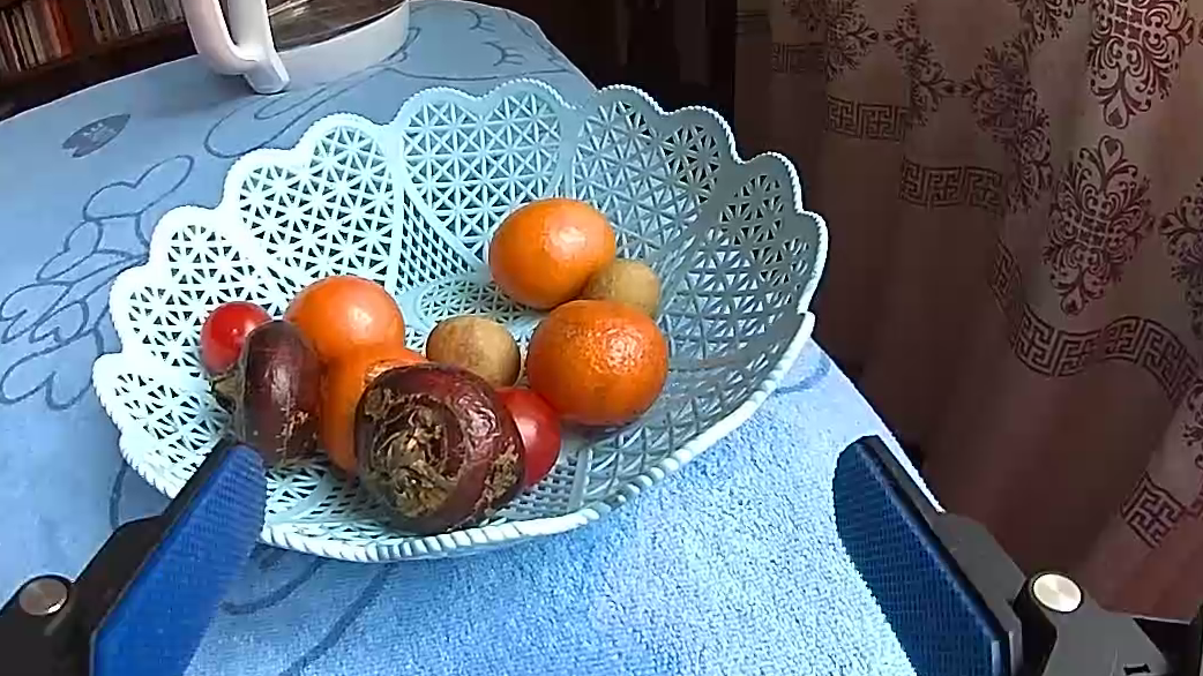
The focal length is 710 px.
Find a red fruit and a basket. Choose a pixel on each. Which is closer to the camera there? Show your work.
Red fruit: at (540, 451), depth ≈ 17.4 cm
Basket: at (406, 202), depth ≈ 28.4 cm
Compare the depths: 17.4 < 28.4
Answer: red fruit
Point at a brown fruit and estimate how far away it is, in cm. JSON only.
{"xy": [438, 447], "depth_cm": 15.0}
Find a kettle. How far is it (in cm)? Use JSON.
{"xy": [309, 4], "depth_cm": 46.5}
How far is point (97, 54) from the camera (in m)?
1.807
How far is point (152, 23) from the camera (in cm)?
180.8
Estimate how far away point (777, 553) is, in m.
0.150
